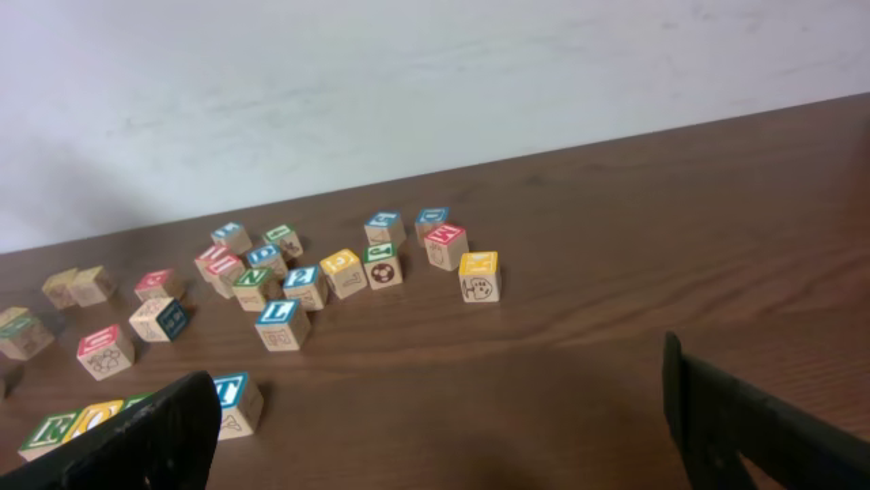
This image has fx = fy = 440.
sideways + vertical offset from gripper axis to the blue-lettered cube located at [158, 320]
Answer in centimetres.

left 24.7; down 15.6

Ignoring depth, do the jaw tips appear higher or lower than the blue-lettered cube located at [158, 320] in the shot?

lower

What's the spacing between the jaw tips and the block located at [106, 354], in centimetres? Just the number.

39.7

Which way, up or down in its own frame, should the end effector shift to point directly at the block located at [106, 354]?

down

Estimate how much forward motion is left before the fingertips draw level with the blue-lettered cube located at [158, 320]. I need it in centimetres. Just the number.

25.6

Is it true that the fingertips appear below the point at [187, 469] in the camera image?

no

